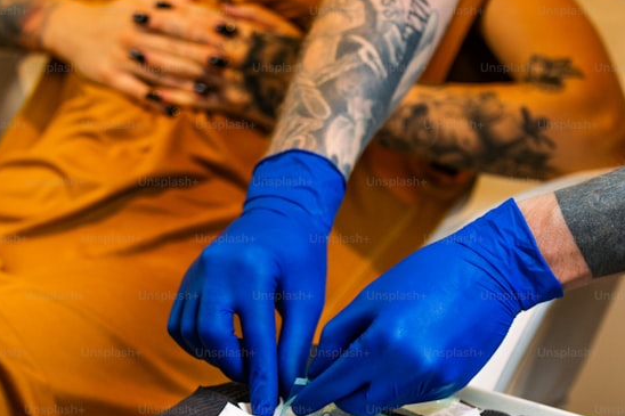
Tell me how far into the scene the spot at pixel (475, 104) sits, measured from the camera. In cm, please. Approximately 159.8 centimeters.
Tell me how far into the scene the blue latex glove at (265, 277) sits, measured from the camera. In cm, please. Approximately 121.9 centimeters.
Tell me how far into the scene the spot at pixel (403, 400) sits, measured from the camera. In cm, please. Approximately 112.4 centimeters.
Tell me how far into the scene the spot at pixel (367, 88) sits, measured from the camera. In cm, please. Approximately 135.6 centimeters.
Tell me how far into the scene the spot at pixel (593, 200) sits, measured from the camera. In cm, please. Approximately 117.2 centimeters.
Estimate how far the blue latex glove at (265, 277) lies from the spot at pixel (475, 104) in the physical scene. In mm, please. Approximately 450 millimeters.
